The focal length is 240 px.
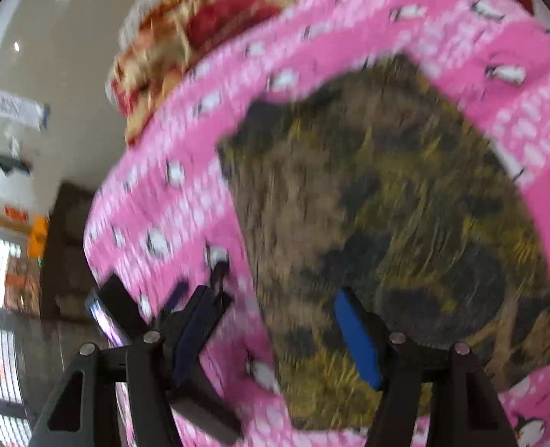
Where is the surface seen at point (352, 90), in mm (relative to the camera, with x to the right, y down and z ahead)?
(68, -116, 174)

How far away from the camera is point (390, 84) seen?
6.25 inches

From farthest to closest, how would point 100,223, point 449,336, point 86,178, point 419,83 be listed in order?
point 86,178, point 100,223, point 419,83, point 449,336

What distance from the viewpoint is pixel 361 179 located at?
0.542 ft

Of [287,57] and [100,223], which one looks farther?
[100,223]

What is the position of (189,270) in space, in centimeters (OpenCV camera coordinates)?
(-11.2, 6.1, 29.0)

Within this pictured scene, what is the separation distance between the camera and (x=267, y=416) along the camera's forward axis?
0.172 m

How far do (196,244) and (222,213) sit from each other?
60 millimetres

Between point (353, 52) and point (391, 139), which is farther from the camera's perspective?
point (353, 52)

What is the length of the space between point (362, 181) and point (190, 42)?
0.657m

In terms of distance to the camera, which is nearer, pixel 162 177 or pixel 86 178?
pixel 162 177

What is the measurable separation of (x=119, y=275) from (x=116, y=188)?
169mm

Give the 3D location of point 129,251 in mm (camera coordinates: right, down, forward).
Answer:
(-255, 49, 355)

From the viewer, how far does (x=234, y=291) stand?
23.8cm

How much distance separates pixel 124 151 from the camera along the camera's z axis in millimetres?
1295

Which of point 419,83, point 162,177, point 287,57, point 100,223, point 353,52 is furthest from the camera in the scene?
point 100,223

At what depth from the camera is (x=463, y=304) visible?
10.7cm

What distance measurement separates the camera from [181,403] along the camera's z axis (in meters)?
0.140

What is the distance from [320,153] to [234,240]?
0.423ft

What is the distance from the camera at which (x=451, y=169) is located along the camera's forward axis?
126 millimetres

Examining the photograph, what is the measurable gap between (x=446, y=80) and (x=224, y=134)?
247mm

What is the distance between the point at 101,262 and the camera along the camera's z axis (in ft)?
1.343

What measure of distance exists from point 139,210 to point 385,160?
0.346 metres
